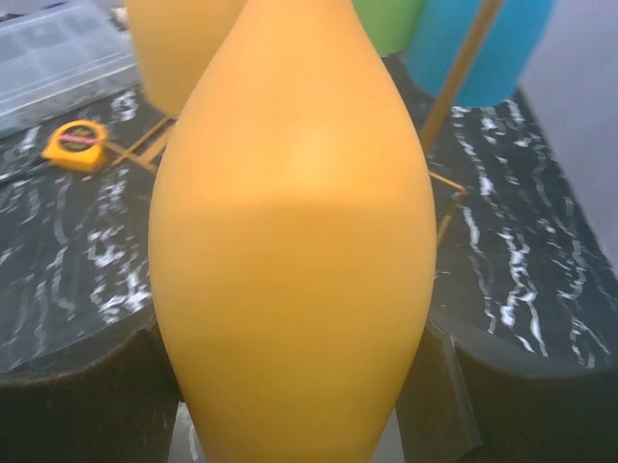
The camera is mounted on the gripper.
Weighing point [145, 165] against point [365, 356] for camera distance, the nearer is point [365, 356].
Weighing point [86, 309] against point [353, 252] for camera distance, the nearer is point [353, 252].
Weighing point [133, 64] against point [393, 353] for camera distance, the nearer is point [393, 353].
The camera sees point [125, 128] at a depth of 48 cm.
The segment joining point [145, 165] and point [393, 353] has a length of 42 cm.
